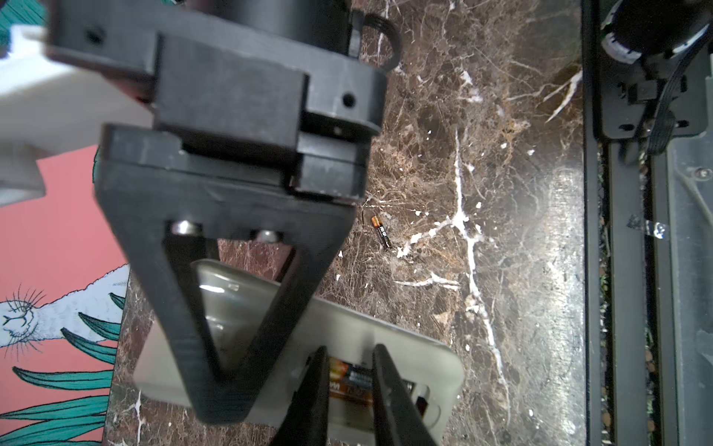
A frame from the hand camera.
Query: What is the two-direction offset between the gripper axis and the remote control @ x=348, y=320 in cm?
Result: right by 0.0 centimeters, up by 0.6 centimeters
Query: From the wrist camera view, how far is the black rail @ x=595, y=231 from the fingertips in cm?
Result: 28.2 centimeters
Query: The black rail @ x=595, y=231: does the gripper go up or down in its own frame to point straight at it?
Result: down
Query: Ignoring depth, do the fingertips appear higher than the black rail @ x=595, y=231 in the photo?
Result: no
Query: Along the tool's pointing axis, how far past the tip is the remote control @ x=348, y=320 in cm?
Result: 1.2 centimeters
